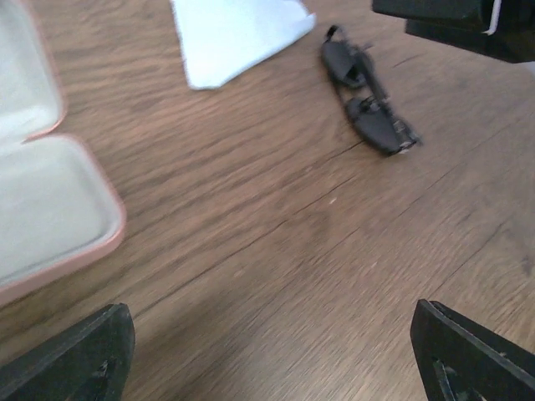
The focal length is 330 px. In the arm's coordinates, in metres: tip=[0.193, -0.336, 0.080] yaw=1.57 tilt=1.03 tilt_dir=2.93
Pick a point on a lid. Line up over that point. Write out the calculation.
Lid: at (30, 96)
Going straight down, the gripper lands at: (224, 354)
Error right in the picture ≈ -0.106 m
Error up in the picture ≈ 0.104 m
Picture right, in the arm's axes = (cos(yaw), sin(yaw)) = (cos(1.57), sin(1.57)) = (0.001, 1.000)
Picture up, in the arm's axes = (-sin(yaw), cos(yaw)) = (-1.000, 0.001)
Move = error right × picture right + error up × picture up = -0.106 × (0.001, 1.000) + 0.104 × (-1.000, 0.001) = (-0.104, -0.106) m
New position = tip + move = (0.193, -0.336) + (-0.104, -0.106) = (0.089, -0.442) m
Distance to move = √((-0.104)² + (-0.106)²) = 0.148 m
Already lined up (within 0.02 m)? 0.148 ≥ 0.02, so no
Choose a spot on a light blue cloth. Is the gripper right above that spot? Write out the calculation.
Light blue cloth: at (227, 35)
Going straight down, the gripper lands at: (224, 354)
Error right in the picture ≈ -0.015 m
Error up in the picture ≈ 0.243 m
Picture right, in the arm's axes = (cos(yaw), sin(yaw)) = (cos(1.57), sin(1.57)) = (0.001, 1.000)
Picture up, in the arm's axes = (-sin(yaw), cos(yaw)) = (-1.000, 0.001)
Move = error right × picture right + error up × picture up = -0.015 × (0.001, 1.000) + 0.243 × (-1.000, 0.001) = (-0.243, -0.015) m
New position = tip + move = (0.193, -0.336) + (-0.243, -0.015) = (-0.050, -0.351) m
Distance to move = √((-0.243)² + (-0.015)²) = 0.243 m
Lined up (within 0.02 m)? 0.243 ≥ 0.02, so no
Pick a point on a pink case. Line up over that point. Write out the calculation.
Pink case: at (62, 210)
Going straight down, the gripper lands at: (224, 354)
Error right in the picture ≈ -0.086 m
Error up in the picture ≈ 0.063 m
Picture right, in the arm's axes = (cos(yaw), sin(yaw)) = (cos(1.57), sin(1.57)) = (0.001, 1.000)
Picture up, in the arm's axes = (-sin(yaw), cos(yaw)) = (-1.000, 0.001)
Move = error right × picture right + error up × picture up = -0.086 × (0.001, 1.000) + 0.063 × (-1.000, 0.001) = (-0.063, -0.086) m
New position = tip + move = (0.193, -0.336) + (-0.063, -0.086) = (0.130, -0.422) m
Distance to move = √((-0.063)² + (-0.086)²) = 0.107 m
Already lined up (within 0.02 m)? 0.107 ≥ 0.02, so no
